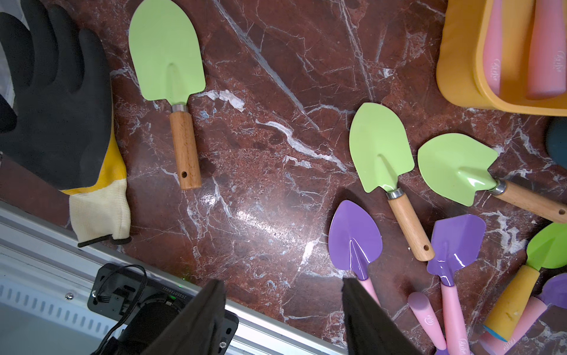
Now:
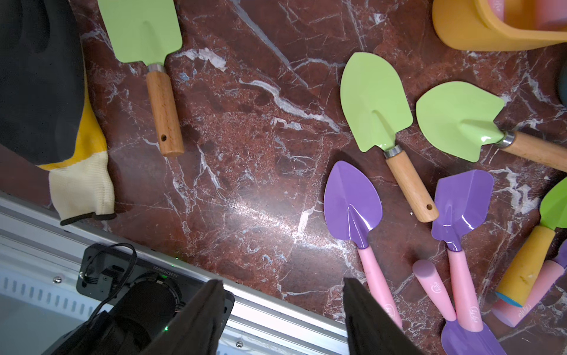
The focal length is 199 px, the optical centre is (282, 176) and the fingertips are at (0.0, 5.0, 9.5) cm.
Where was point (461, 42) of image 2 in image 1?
[460, 101]
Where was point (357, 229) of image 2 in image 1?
[358, 261]
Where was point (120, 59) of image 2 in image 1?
[145, 96]
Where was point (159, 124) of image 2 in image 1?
[181, 161]
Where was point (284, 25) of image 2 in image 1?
[301, 73]
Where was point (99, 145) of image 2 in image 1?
[120, 174]
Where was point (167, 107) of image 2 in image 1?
[188, 146]
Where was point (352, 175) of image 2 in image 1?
[356, 213]
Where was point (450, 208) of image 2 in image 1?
[445, 245]
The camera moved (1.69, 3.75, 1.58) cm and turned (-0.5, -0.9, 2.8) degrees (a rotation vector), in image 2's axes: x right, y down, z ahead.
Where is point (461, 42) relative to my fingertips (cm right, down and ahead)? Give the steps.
In image 1: (460, 101)
Lens distortion: small
With the camera's turn undone = (460, 101) rotated by (0.5, 0.9, -2.8) degrees = (462, 89)
Shift in y = 89 - 42 = 47 px
Pixels from centre = 89 - 176 = -87 px
Depth = (focal length * move down - pixels from centre * move ahead) / shift = (199 * 3.75 - (-87) * 1.58) / 47 = (746.25 - (-137.46)) / 47 = 883.71 / 47 = 18.8 cm
Right of the camera ~ 17.0 cm
Down from the camera ~ -11.9 cm
Offset = (right, down, depth) - fingertips = (17.0, -11.9, 18.8) - (0.0, 5.0, 9.5) = (17.0, -16.9, 9.3) cm
Between the fingers? no
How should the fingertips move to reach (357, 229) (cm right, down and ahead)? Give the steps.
In image 1: (358, 261)
Lens distortion: small, but non-square pixels can throw off triangulation
Estimated depth ~ 25.3 cm
Right of the camera ~ 9.6 cm
Down from the camera ~ 6.3 cm
Offset = (right, down, depth) - fingertips = (9.6, 6.3, 25.3) - (0.0, 5.0, 9.5) = (9.6, 1.3, 15.8) cm
Between the fingers? no
